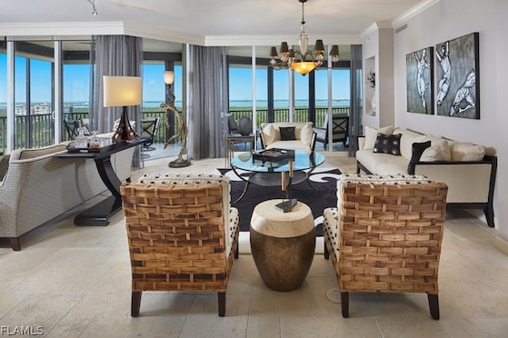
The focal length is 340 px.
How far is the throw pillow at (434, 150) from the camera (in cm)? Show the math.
Edges: (420, 157), (451, 157)
Actual span: about 32.7 cm
Span in the image = 451 - 420 = 31 px
Distance = focal length * actual span / span in the image = 340 * 32.7 / 31 = 358.6 cm
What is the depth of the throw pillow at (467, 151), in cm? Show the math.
Edges: (450, 151), (485, 152)
Actual span: about 37.2 cm
Span in the image = sqrt((485 - 450)^2 + (152 - 151)^2) = 35 px
Distance = focal length * actual span / span in the image = 340 * 37.2 / 35 = 361.4 cm
